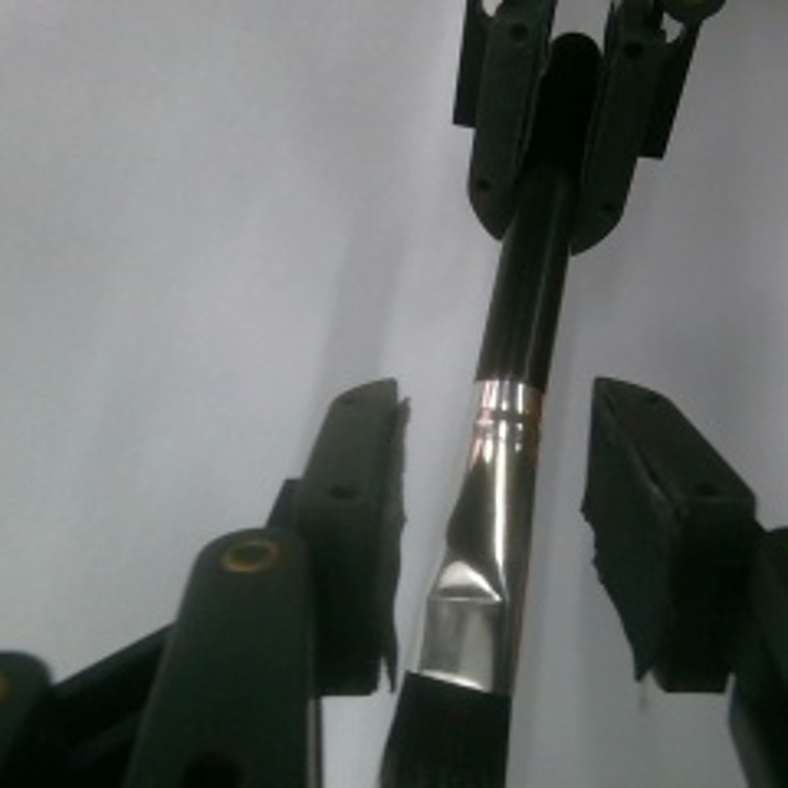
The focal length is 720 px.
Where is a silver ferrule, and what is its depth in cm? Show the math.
Pixel: (467, 648)
Edges: (463, 684), (513, 383)
Apparent size = √((513 - 463)² + (684 - 383)²) = 305 px
Real size ≈ 3.7 cm
Distance from the camera = focal length × real size / apparent size = 720 × 3.7 / 305 = 8.7 cm
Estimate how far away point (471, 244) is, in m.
0.18
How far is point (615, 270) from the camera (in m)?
0.18
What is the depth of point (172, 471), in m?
0.16
